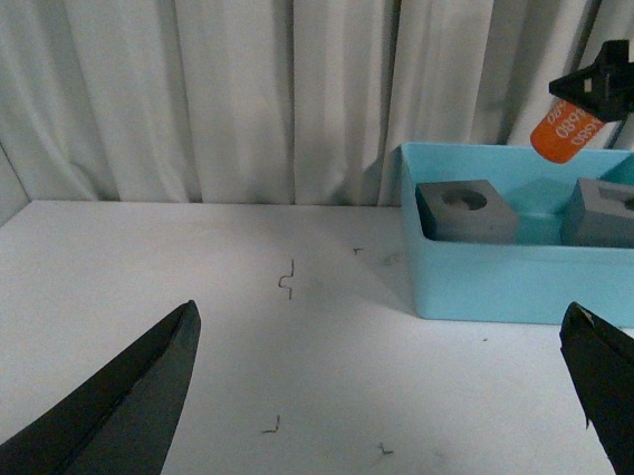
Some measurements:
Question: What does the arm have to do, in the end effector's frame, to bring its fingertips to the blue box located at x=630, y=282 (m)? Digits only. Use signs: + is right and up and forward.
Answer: +0.273, -0.195, +0.250

